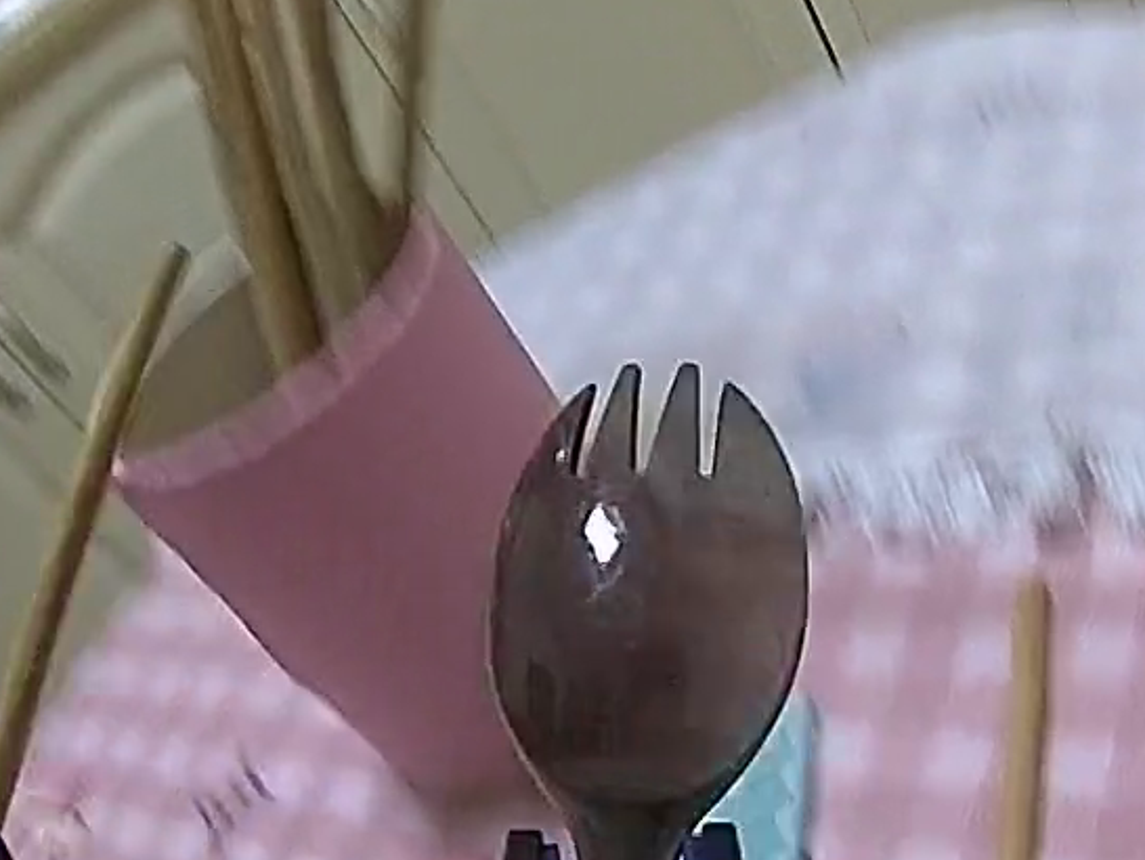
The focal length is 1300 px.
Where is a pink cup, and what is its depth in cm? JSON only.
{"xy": [336, 496], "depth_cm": 22.4}
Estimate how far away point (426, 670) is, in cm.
25.6
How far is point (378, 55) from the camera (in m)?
1.120
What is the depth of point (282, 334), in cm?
26.8
